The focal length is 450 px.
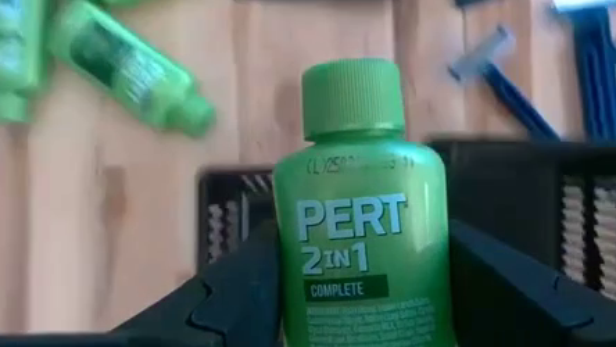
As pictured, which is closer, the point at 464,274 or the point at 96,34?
the point at 464,274

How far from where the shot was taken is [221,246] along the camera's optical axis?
0.234 m

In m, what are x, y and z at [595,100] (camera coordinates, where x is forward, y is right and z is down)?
(0.267, 0.178, -0.045)

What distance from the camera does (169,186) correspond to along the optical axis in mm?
272

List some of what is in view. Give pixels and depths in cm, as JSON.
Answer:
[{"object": "cap", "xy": [353, 96], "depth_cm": 9.3}, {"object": "basket", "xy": [594, 208], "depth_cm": 23.7}, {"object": "green PERT bottle", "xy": [360, 242], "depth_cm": 8.6}]

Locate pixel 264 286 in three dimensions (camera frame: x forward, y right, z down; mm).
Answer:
(78, -7, 19)

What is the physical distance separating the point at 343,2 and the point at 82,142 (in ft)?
0.587

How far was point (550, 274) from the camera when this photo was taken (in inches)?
2.93

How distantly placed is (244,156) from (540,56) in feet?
0.639

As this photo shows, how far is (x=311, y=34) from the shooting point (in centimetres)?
27.3

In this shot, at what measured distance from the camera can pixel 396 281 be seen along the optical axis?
8.5 cm

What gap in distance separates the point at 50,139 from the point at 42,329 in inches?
4.41

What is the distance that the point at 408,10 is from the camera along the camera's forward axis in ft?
0.897

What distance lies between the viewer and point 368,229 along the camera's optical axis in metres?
0.086

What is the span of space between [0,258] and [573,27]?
37.7cm

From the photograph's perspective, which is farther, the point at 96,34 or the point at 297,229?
the point at 96,34

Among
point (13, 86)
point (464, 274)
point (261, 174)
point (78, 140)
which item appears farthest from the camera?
point (78, 140)

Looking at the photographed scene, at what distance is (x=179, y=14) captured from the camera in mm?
272
